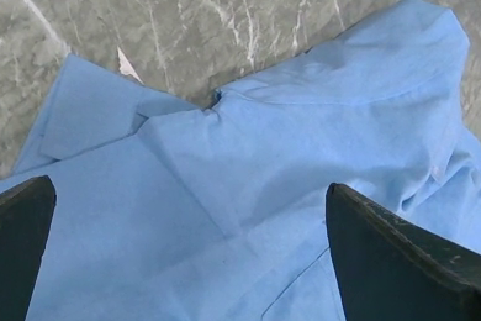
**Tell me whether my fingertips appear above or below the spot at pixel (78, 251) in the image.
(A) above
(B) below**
A

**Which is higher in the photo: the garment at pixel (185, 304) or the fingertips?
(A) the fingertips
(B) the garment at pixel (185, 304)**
A

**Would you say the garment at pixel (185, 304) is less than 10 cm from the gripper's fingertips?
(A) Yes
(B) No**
B

